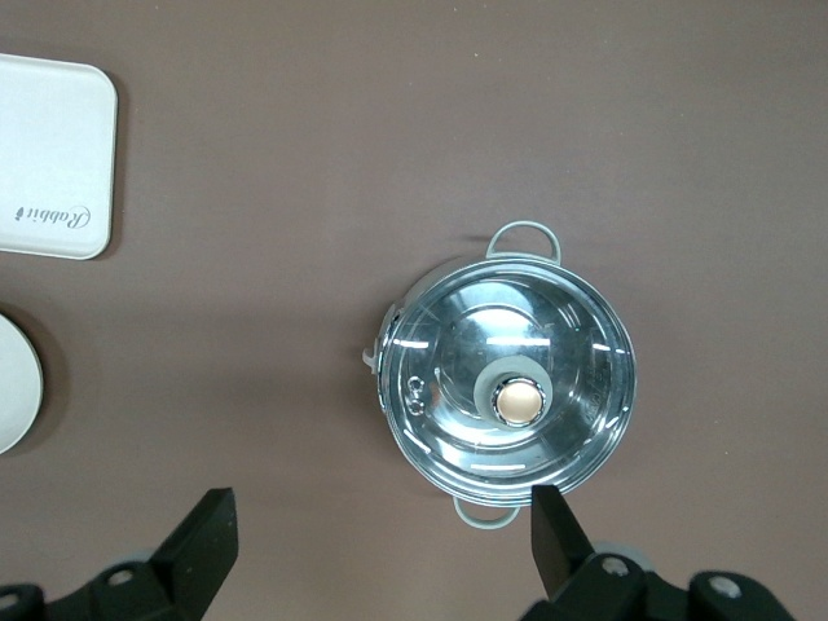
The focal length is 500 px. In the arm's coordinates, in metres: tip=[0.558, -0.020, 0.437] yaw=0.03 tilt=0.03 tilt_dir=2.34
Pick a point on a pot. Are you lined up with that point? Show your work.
Pot: pixel (506, 379)
Where the gripper would land: (411, 340)
Gap right in the picture ≈ 0.084 m
Gap up in the picture ≈ -0.025 m
Picture right, in the arm's axes = (cos(yaw), sin(yaw)) = (cos(0.03), sin(0.03)) = (1.000, 0.030)
Picture up, in the arm's axes = (-sin(yaw), cos(yaw)) = (-0.030, 1.000)
Move = gap right × picture right + gap up × picture up = 0.084 × (1.000, 0.030) + (-0.025) × (-0.030, 1.000) = (0.085, -0.022) m
Target = tip + move = (0.558, -0.020) + (0.085, -0.022) = (0.643, -0.042) m
Length of the move = √(0.085² + (-0.022)²) = 0.088 m
Lined up (within 0.02 m)? 0.088 ≥ 0.02, so no
